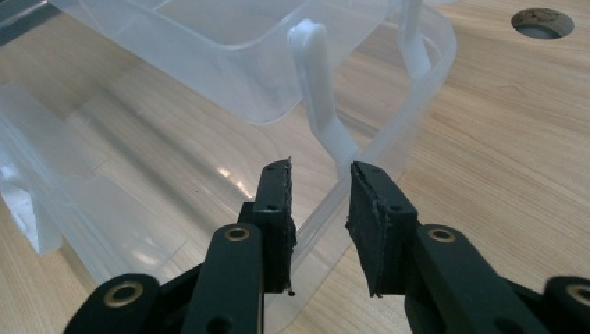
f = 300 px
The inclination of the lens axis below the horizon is 56°.
